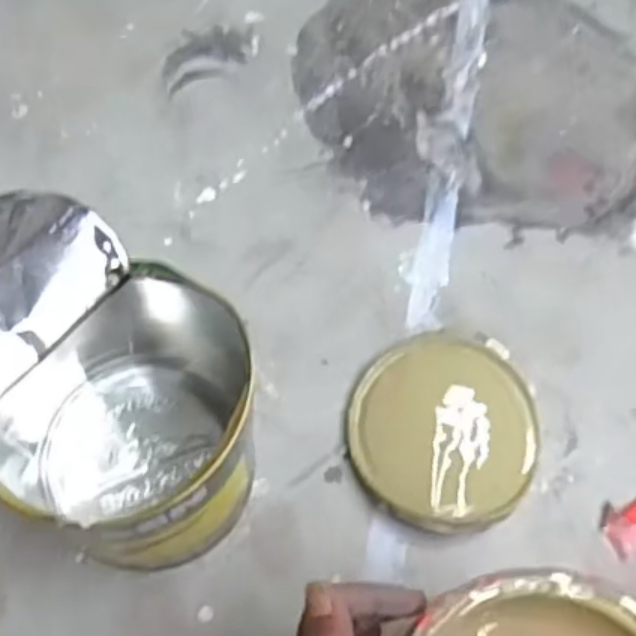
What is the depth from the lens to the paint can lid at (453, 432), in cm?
66.5
